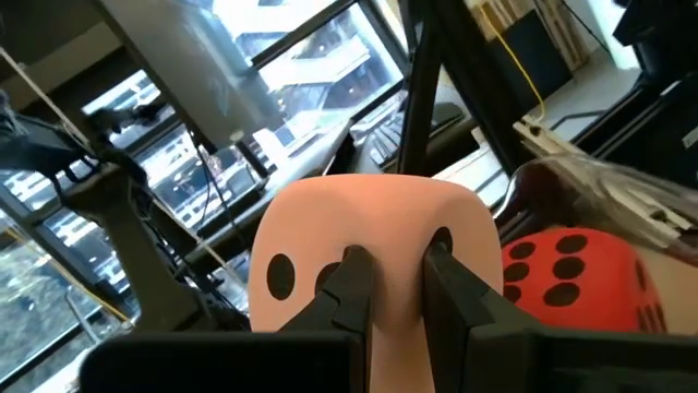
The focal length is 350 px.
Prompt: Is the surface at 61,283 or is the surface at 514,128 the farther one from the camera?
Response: The surface at 61,283.

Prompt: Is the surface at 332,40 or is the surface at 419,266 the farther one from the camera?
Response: The surface at 332,40.

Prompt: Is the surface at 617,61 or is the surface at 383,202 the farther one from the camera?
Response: The surface at 617,61.

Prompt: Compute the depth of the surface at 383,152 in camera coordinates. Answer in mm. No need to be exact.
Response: About 741 millimetres.

